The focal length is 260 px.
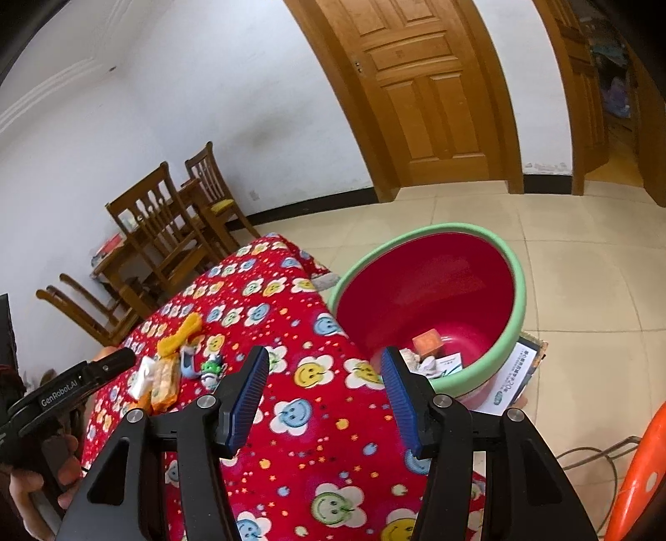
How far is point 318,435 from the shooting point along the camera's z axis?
0.17 metres

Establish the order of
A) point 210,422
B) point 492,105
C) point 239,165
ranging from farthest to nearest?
point 239,165 > point 492,105 > point 210,422

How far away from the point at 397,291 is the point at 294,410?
27.8cm

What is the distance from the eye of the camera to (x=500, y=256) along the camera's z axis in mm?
252

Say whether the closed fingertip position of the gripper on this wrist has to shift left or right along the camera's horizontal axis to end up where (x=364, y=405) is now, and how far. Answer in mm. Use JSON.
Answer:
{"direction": "right", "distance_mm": 26}

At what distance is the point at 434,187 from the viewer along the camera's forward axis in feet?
5.13

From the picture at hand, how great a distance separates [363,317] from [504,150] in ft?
4.86

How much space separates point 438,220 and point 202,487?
4.760 ft

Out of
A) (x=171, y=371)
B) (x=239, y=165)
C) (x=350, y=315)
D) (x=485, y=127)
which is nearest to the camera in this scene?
(x=171, y=371)

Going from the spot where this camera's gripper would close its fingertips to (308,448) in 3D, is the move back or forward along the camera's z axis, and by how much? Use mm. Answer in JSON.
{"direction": "forward", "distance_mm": 35}

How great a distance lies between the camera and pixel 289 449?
0.17m

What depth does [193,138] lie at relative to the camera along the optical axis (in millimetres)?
1893

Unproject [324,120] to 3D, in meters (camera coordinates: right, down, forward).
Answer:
(-0.022, -1.049, 1.409)

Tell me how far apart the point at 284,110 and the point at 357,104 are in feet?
1.64

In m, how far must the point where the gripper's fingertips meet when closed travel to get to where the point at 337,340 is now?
0.11

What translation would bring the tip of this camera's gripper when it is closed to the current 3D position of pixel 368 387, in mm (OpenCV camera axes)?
(30, 42, 56)

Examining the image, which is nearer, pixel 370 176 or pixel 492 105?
pixel 492 105

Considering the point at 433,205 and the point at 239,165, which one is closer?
the point at 433,205

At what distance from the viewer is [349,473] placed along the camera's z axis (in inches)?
5.46

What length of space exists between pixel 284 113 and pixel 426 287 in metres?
1.64

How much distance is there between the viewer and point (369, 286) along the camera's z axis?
386 mm

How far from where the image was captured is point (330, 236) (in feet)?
5.34

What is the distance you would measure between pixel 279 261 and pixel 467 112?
1539mm

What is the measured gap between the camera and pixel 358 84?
4.137ft

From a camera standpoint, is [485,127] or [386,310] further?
[485,127]

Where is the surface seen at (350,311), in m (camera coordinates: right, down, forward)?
(0.032, 0.038, 0.364)

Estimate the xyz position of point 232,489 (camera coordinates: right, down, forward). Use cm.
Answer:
(-7.8, 17.0, 15.3)
